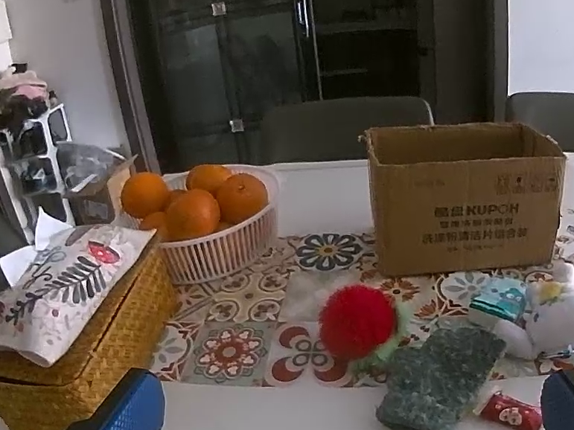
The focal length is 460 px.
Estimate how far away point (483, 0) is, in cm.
160.0
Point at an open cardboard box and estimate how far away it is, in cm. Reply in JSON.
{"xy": [466, 201], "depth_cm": 52.3}
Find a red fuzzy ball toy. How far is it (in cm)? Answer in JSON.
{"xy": [357, 321], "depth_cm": 43.5}
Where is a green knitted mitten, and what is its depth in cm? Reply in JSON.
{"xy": [435, 382], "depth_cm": 40.2}
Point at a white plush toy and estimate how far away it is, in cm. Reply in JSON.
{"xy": [569, 321], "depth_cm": 41.0}
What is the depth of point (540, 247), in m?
0.559
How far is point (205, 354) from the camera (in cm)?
49.1
